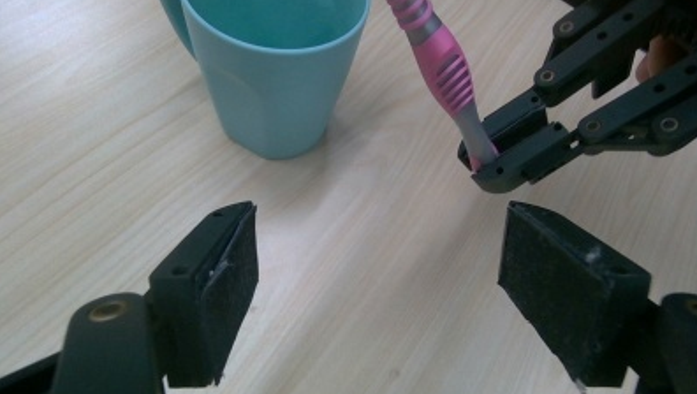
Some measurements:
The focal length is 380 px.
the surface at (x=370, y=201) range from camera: 9.9in
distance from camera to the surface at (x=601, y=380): 2.8in
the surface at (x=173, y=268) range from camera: 2.7in
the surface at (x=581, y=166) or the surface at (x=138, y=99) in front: the surface at (x=138, y=99)
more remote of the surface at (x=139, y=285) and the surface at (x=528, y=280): the surface at (x=139, y=285)
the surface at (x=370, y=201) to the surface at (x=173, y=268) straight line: 7.4in
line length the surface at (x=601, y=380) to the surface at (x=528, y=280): 0.9in
